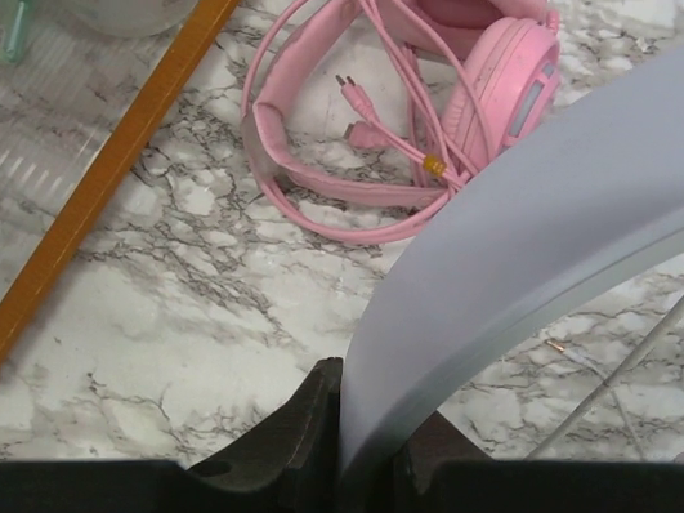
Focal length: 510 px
Q1. If only the left half of the picture were kept, would the ear cup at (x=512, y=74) be cropped out?
A1. yes

Q2. If the ear cup were dragged vertically to the bottom of the photo, would the bottom-left quarter contain it?
A2. no

